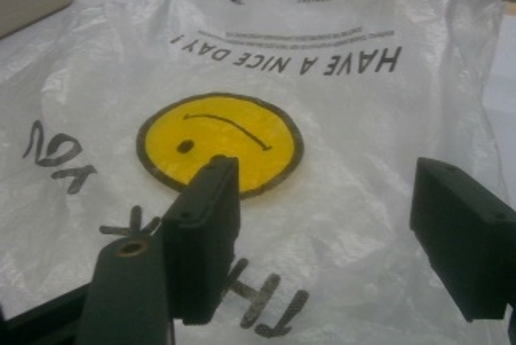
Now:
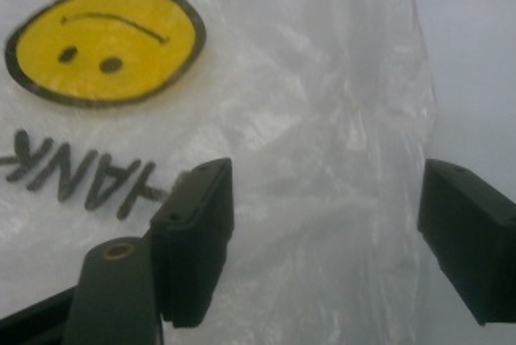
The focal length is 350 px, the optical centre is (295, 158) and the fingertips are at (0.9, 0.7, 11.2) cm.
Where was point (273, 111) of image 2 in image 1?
[359, 232]
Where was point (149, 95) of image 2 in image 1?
[249, 195]
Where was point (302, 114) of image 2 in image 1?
[386, 241]
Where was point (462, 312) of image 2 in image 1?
out of view
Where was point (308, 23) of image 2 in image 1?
[397, 156]
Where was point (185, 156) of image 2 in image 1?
[276, 260]
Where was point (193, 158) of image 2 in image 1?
[283, 262]
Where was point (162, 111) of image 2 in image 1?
[259, 212]
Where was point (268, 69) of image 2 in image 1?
[357, 192]
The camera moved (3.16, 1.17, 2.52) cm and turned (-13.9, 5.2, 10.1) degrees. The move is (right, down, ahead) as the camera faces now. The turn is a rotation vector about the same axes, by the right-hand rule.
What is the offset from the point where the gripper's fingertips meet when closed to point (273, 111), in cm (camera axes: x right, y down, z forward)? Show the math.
Match in image 1: (359, 232)
Lens distortion: small
With the camera's turn undone = (359, 232) rotated by (13.9, -5.2, -10.1) degrees = (330, 137)
Disparity in x = 330 − 273 = 57 px
Pixels from centre = 330 − 295 = 35 px
Depth = (focal length × move right − pixels from centre × move ahead) ÷ disparity = (350 × 3.16 − 35 × 2.52) ÷ 57 = (1106 − 88.2) ÷ 57 = 1017.8 ÷ 57 = 17.9 cm
Right of the camera = (x − centre x) × depth ÷ focal length = (273 − 295) × 17.9 ÷ 350 = -1.1 cm
Down from the camera = (y − centre y) × depth ÷ focal length = (111 − 158) × 17.9 ÷ 350 = -2.4 cm
From the fingertips = (right, down, depth) − fingertips = (-1.1, -2.4, 17.9) − (0.9, 0.7, 11.2) = (-2.0, -3.1, 6.7) cm
Is that point where the fingertips would close? no
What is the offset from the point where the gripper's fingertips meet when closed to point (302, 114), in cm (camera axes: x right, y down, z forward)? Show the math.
Match in image 1: (386, 241)
Lens distortion: small
With the camera's turn undone = (386, 241) rotated by (13.9, -5.2, -10.1) degrees = (356, 141)
Disparity in x = 356 − 302 = 54 px
Pixels from centre = 356 − 295 = 61 px
Depth = (focal length × move right − pixels from centre × move ahead) ÷ disparity = (350 × 3.16 − 61 × 2.52) ÷ 54 = (1106 − 153.72) ÷ 54 = 952.28 ÷ 54 = 17.6 cm
Right of the camera = (x − centre x) × depth ÷ focal length = (302 − 295) × 17.6 ÷ 350 = 0.4 cm
Down from the camera = (y − centre y) × depth ÷ focal length = (114 − 158) × 17.6 ÷ 350 = -2.2 cm
From the fingertips = (right, down, depth) − fingertips = (0.4, -2.2, 17.6) − (0.9, 0.7, 11.2) = (-0.5, -2.9, 6.4) cm
Is that point where the fingertips would close? no
